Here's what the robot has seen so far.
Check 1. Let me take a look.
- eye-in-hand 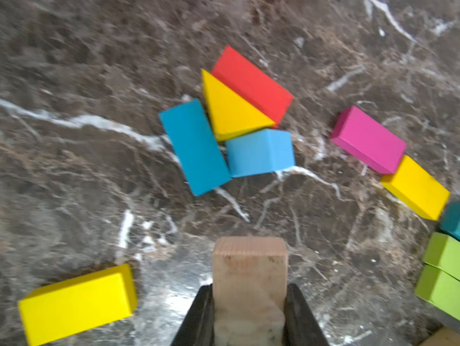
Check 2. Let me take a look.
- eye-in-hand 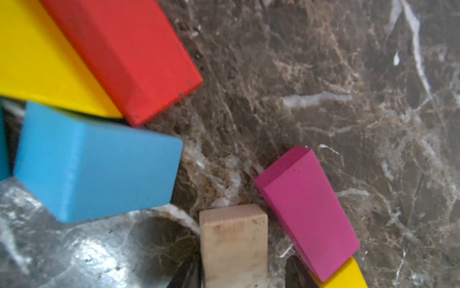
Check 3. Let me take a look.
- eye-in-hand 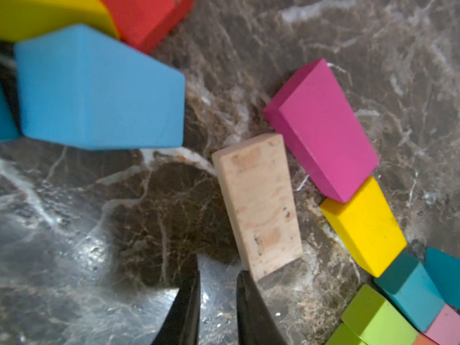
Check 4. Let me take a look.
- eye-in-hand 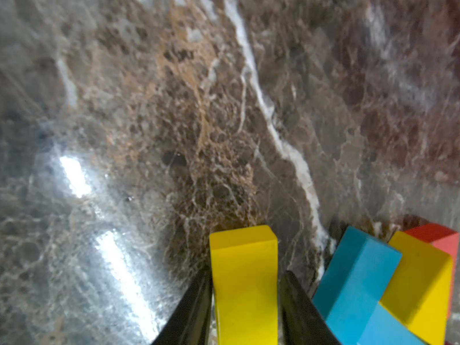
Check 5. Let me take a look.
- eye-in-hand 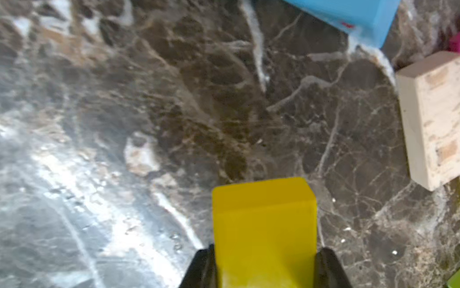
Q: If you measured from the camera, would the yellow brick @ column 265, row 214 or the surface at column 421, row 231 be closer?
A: The yellow brick @ column 265, row 214, I think.
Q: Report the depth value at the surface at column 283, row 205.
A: 8.5 centimetres from the camera.
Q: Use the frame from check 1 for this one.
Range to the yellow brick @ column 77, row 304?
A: 14.2 centimetres or so.
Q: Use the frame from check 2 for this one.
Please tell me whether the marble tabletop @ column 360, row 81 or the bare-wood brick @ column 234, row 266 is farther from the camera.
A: The more distant is the marble tabletop.
